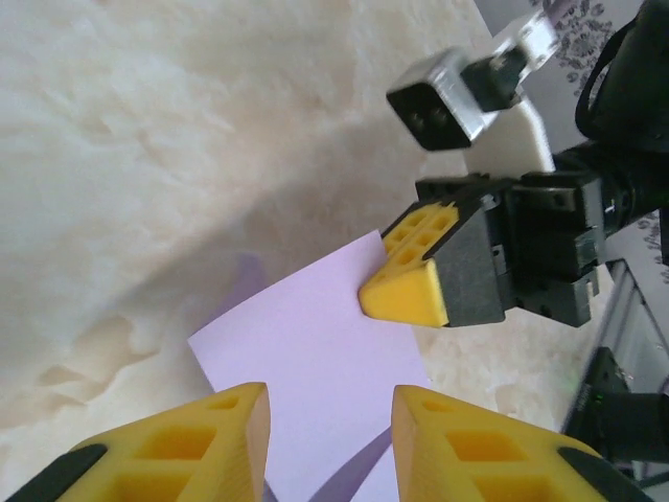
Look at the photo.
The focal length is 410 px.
please estimate depth for pixel (24, 130)
Report lengths in centimeters. Leave out the unit.
=> 17.9
please estimate depth for pixel (337, 301)
Report lengths in centimeters. Leave out the unit.
=> 18.7
please estimate depth for pixel (29, 372)
Report lengths in centimeters. Leave out the unit.
=> 15.8
please estimate depth for pixel (125, 357)
Report lengths in centimeters. Leave out the unit.
=> 18.0
please estimate depth for pixel (104, 142)
Report lengths in centimeters. Leave out the unit.
=> 19.9
please estimate depth for pixel (294, 214)
Report lengths in centimeters. Leave out the unit.
=> 26.0
How far into the scene is pixel (318, 56), counting from the camera in centimeters? Leave out the unit.
=> 31.6
